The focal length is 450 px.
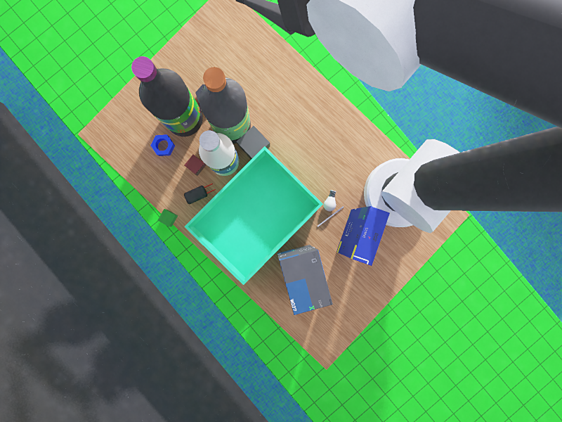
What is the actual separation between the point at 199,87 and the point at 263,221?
11.60 inches

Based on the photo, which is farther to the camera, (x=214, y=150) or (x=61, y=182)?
(x=61, y=182)

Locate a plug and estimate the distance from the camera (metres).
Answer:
(197,194), 0.902 metres

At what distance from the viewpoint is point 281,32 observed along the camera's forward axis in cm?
93.2

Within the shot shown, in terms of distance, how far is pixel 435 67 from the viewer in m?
0.354

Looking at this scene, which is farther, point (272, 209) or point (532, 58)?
point (272, 209)

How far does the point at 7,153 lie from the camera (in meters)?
1.307

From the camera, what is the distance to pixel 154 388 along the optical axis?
3.455 feet

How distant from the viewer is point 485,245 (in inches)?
36.66

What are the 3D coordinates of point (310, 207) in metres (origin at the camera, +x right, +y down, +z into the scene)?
(0.060, -0.006, 0.920)

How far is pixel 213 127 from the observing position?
31.42 inches

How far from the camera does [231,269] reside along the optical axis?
2.782 ft

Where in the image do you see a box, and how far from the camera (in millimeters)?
[305,279], 752 millimeters

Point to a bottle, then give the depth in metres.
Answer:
(167, 98), 0.704 metres

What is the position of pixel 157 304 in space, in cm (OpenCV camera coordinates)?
(-40.2, 30.4, 147.6)

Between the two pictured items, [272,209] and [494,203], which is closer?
[494,203]

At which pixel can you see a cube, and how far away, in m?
(167, 217), 0.889 m

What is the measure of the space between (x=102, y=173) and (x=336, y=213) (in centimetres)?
102.1

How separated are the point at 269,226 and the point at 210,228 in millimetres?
118

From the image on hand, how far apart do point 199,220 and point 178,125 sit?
0.194 metres

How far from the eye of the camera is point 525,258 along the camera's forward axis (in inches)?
64.46
